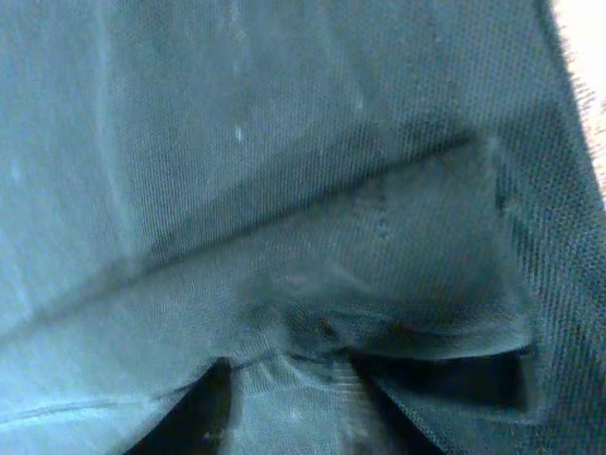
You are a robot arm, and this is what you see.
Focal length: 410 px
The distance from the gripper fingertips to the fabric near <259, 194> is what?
Looks like 0.044 m.
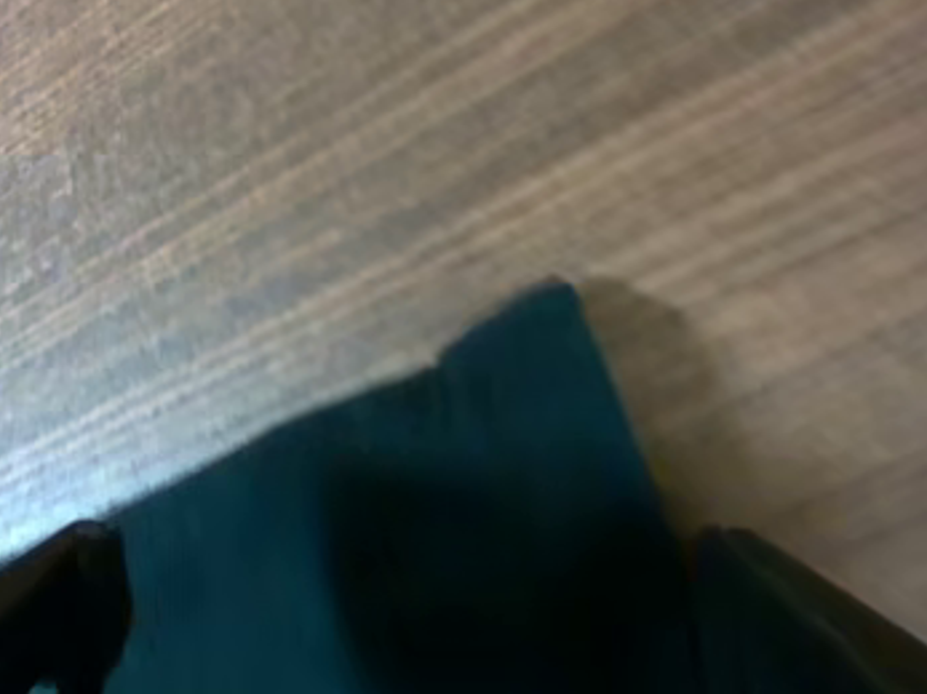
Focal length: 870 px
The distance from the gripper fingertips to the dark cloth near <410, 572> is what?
Looks like 0.022 m.
